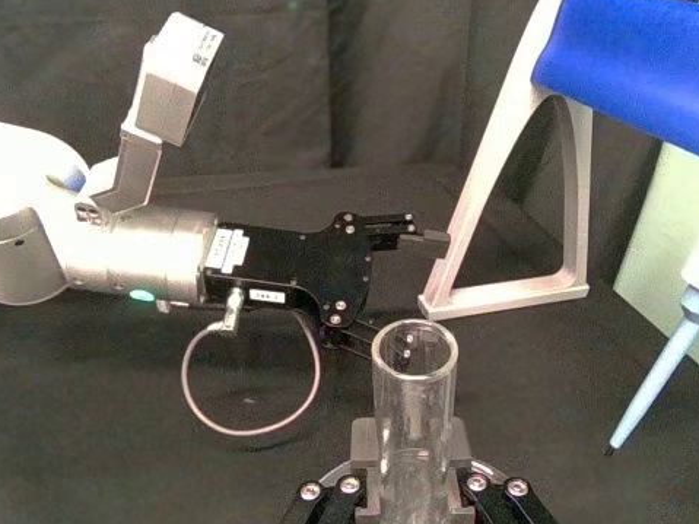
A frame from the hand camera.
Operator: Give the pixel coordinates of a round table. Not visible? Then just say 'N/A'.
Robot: N/A
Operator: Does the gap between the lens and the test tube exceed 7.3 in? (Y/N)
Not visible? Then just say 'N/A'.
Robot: N
